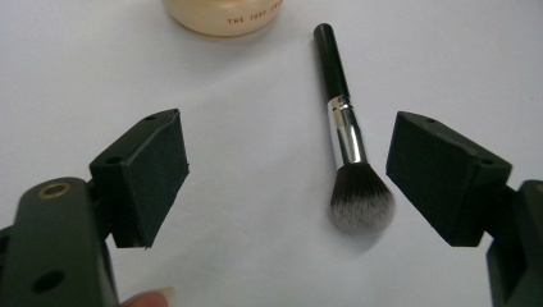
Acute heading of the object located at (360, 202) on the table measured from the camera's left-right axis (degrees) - 87 deg
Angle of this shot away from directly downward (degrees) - 28 deg
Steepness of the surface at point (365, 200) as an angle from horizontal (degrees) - 12 deg
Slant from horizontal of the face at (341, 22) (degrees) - 0 deg
